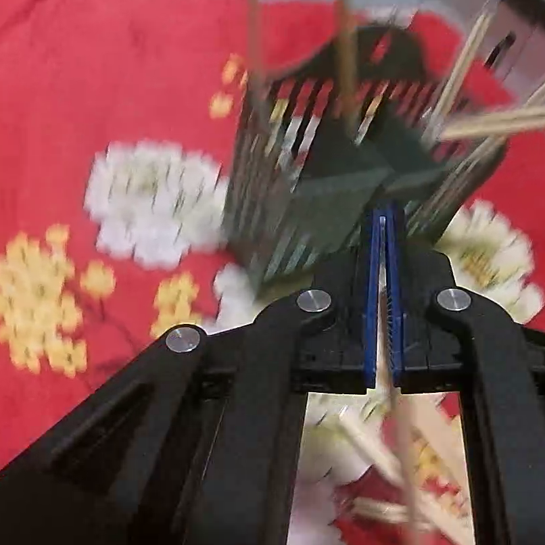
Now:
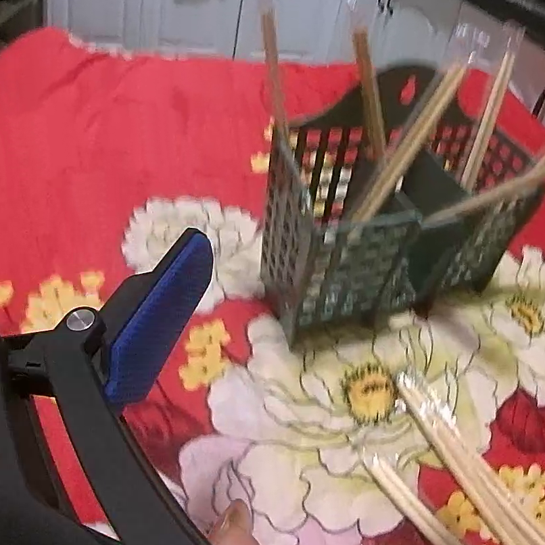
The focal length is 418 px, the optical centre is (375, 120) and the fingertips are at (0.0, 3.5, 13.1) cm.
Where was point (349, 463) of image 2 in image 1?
[319, 414]
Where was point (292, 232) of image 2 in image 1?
[262, 185]
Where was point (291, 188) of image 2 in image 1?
[264, 144]
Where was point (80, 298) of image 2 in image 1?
[46, 258]
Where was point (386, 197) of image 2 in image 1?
[351, 151]
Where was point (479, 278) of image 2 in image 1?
[434, 231]
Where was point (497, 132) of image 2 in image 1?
[462, 93]
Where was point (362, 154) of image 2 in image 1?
[330, 109]
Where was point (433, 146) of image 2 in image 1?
[397, 102]
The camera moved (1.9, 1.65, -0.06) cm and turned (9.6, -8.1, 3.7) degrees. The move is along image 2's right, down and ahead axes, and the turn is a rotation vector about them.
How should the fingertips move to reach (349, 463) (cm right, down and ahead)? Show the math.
In image 1: (319, 414)
Lens distortion: too large to triangulate
Estimated depth ≈ 16.7 cm
Right of the camera ≈ -1.4 cm
Down from the camera ≈ 18.4 cm
Offset = (right, down, depth) − fingertips = (-1.4, 18.4, 16.7) − (0.0, 3.5, 13.1) = (-1.4, 14.9, 3.6) cm
Would closing now pinch that exact spot? no
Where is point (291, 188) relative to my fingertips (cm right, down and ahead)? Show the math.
In image 1: (264, 144)
Lens distortion: small
Without the rotation = (264, 144) rotated by (-9.6, 8.1, -3.7) degrees = (328, 219)
Disparity in x = 328 − 291 = 37 px
Pixels from centre = 328 − 375 = -47 px
Depth = (focal length × move right − pixels from centre × move ahead) / disparity = (418 × 1.9 − (-47) × (-0.06)) / 37 = (794.2 − 2.82) / 37 = 791.38 / 37 = 21.4 cm
Right of the camera ≈ -4.4 cm
Down from the camera ≈ 3.6 cm
Offset = (right, down, depth) − fingertips = (-4.4, 3.6, 21.4) − (0.0, 3.5, 13.1) = (-4.4, 0.1, 8.3) cm
Would closing now pinch that exact spot? no
